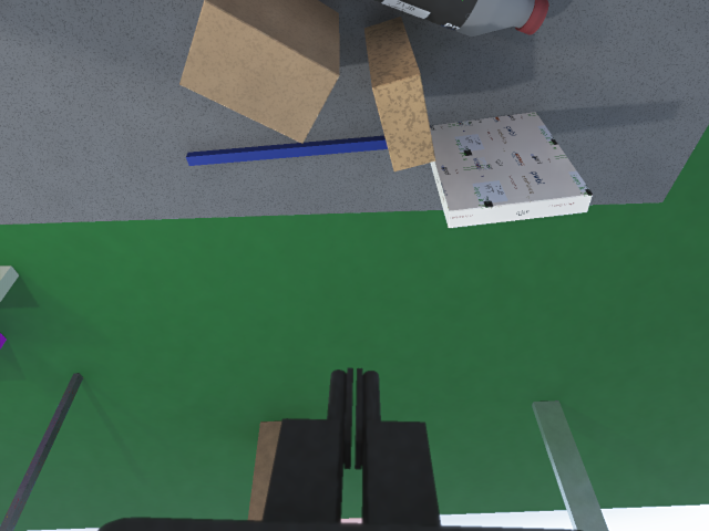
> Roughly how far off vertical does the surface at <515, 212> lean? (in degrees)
90
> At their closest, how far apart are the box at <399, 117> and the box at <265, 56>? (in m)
0.028
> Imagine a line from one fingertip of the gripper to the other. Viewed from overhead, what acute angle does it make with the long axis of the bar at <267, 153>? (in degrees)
5
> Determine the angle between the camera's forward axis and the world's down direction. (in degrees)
45
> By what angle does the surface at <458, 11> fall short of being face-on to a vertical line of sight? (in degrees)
24
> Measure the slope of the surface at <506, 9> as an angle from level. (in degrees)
30
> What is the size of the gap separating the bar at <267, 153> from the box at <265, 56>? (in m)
0.082
